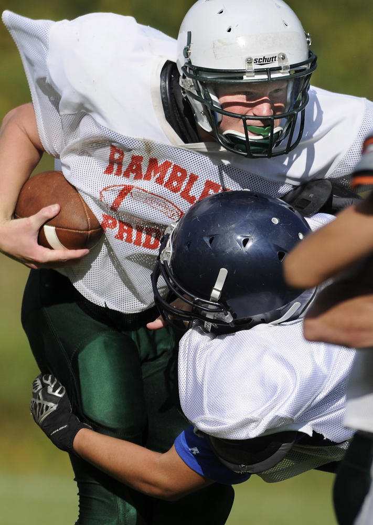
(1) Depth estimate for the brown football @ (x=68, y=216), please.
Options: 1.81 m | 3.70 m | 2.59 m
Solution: 1.81 m
